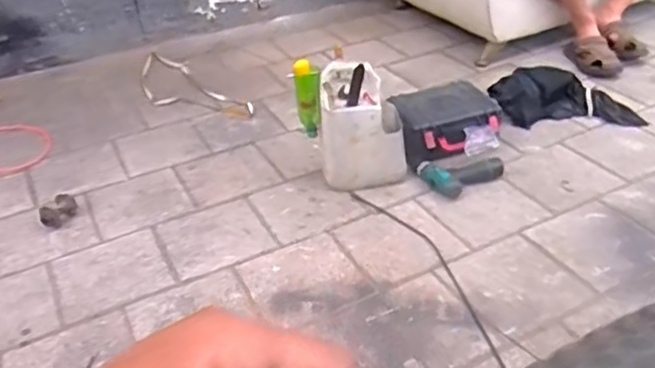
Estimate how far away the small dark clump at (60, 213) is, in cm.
156.1
